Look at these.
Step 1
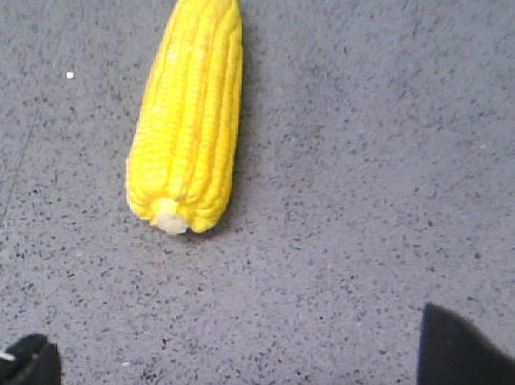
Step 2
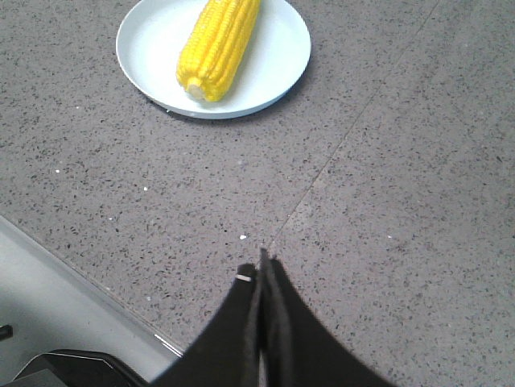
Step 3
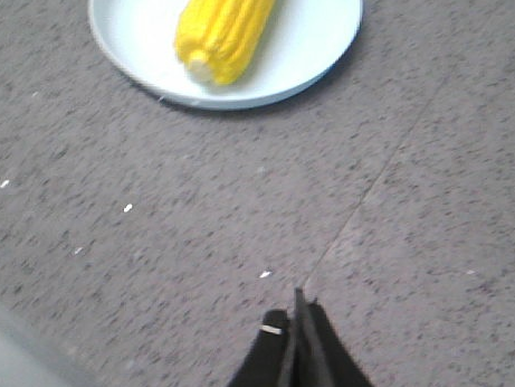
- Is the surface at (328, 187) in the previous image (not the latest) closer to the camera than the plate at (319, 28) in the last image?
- yes
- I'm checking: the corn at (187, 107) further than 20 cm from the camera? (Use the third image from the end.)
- yes
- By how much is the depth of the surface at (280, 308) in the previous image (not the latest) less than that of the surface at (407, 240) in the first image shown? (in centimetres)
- 22 cm
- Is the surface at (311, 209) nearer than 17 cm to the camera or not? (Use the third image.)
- no
